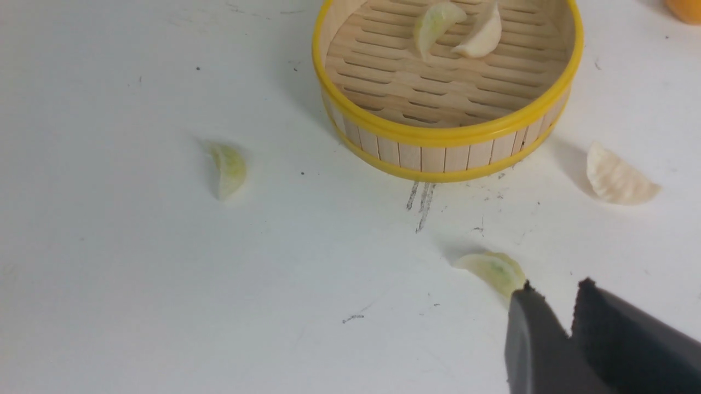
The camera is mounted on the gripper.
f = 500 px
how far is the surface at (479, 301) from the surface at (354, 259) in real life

10.1 cm

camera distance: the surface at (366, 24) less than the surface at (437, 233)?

No

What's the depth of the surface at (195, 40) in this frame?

52.8 cm

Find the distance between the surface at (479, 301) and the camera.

36.9 cm

